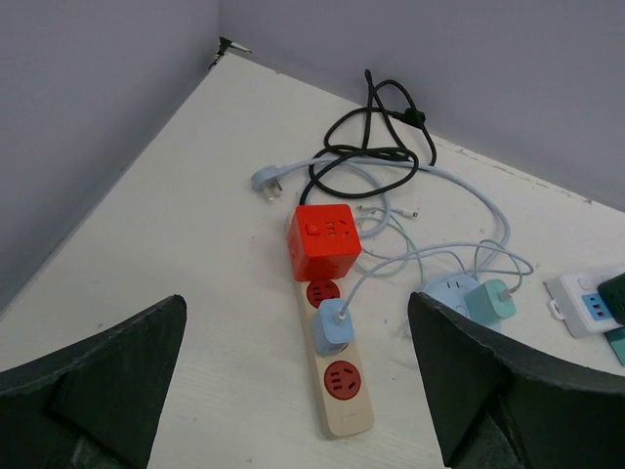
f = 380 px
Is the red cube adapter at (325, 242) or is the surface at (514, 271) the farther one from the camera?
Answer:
surface at (514, 271)
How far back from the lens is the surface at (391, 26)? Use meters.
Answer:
0.548
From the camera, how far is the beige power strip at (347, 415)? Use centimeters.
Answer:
34.7
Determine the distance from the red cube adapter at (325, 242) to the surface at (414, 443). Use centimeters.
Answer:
21.8
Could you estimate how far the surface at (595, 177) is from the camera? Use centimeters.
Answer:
63.3
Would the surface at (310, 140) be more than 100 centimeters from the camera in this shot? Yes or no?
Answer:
no
